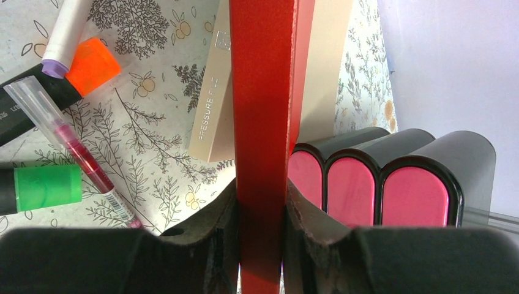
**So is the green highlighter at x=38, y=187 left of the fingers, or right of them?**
Left, that's it.

